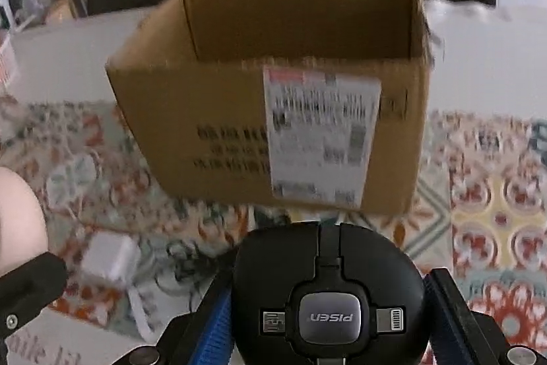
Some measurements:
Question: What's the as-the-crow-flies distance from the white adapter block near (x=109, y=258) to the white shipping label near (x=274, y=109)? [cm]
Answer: 19.2cm

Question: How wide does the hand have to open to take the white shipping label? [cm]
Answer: 7.3cm

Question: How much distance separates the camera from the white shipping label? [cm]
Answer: 26.3cm

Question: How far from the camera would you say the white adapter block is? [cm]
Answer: 30.2cm

